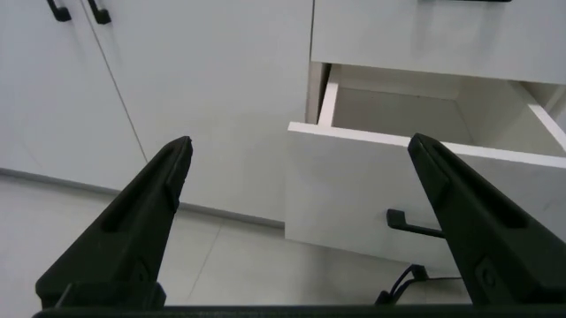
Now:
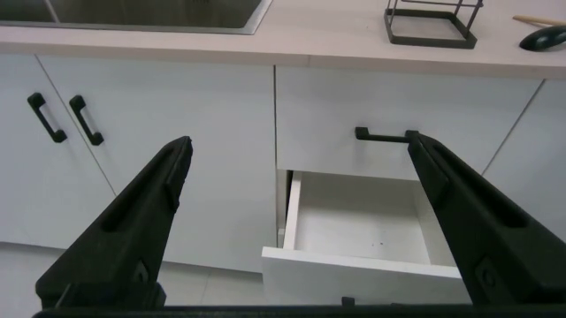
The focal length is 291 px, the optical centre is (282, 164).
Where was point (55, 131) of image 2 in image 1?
[58, 7]
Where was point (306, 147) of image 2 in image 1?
[351, 20]
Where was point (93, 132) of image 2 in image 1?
[99, 8]
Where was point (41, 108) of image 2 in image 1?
out of view
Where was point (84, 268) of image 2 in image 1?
on the gripper
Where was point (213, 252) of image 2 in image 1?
[228, 187]
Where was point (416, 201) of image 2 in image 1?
[478, 134]
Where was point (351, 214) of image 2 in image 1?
hidden
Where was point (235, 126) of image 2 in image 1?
out of view
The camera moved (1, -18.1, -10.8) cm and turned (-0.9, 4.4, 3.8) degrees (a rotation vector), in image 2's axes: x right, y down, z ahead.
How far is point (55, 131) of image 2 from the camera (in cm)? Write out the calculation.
Match in image 1: (58, 7)
Lens distortion: small
Corrected for the turn = (58, 7) rotated by (0.9, -4.4, -3.8) degrees = (7, 7)
Disparity in y = 7 − 131 = -124 px
Pixels from centre = 7 − 164 = -157 px
Depth = (focal length × move down − pixels from centre × move ahead) ÷ disparity = (291 × (-18.1) − (-157) × (-10.8)) ÷ (-124) = (-5267.1 − 1695.6) ÷ (-124) = -6962.7 ÷ (-124) = 56.2 cm
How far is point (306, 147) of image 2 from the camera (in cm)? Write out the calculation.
Match in image 1: (351, 20)
Lens distortion: small
Corrected for the turn = (351, 20) rotated by (0.9, -4.4, -3.8) degrees = (319, 13)
Disparity in y = 13 − 147 = -134 px
Pixels from centre = 13 − 164 = -151 px
Depth = (focal length × move down − pixels from centre × move ahead) ÷ disparity = (291 × (-18.1) − (-151) × (-10.8)) ÷ (-134) = (-5267.1 − 1630.8) ÷ (-134) = -6897.9 ÷ (-134) = 51.5 cm
